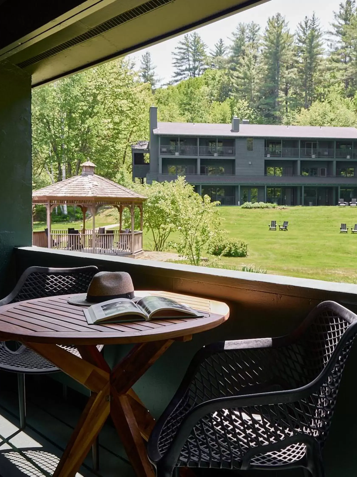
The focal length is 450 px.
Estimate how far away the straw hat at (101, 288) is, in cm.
162.1
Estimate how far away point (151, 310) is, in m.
1.391
